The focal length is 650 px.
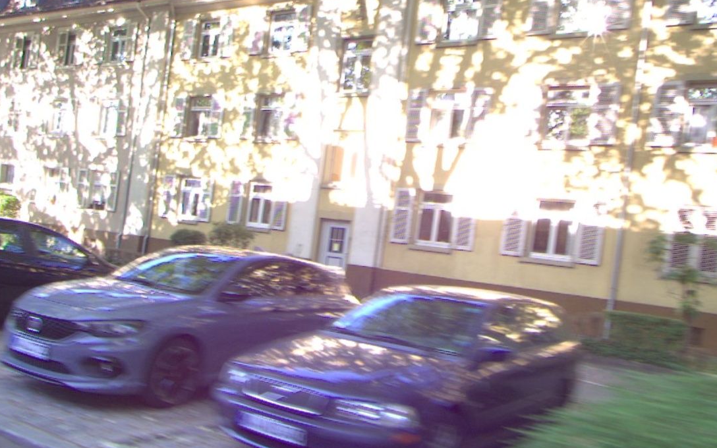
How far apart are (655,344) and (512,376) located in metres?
8.02

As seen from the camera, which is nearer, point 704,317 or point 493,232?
point 704,317

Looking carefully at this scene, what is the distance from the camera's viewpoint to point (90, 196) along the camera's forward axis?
27326 mm

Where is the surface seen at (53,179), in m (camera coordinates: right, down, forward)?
(-13.39, -1.84, 28.98)

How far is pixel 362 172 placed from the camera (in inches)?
797

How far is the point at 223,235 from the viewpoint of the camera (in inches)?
772

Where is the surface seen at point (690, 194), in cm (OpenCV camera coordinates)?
(790, -68, 1544)

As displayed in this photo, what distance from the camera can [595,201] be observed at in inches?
651

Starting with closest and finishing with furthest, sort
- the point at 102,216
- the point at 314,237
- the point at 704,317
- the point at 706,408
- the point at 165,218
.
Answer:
1. the point at 706,408
2. the point at 704,317
3. the point at 314,237
4. the point at 165,218
5. the point at 102,216

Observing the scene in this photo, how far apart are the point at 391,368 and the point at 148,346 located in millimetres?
2307

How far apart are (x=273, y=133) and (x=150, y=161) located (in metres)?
5.58

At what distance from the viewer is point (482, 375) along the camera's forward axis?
4.88m

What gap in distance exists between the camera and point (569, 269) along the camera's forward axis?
16728 millimetres

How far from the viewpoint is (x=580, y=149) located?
16.9 metres

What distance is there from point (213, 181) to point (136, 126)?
4681 mm

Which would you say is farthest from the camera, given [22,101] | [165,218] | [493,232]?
[22,101]

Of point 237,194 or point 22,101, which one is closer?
point 237,194

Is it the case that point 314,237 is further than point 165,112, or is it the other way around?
point 165,112

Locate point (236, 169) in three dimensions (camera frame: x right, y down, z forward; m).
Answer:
(-4.33, -1.83, 23.34)

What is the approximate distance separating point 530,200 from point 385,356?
44.6 ft

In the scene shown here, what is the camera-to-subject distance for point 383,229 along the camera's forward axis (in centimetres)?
1979

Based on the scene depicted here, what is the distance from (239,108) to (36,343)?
1873cm

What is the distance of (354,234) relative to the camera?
2013 centimetres
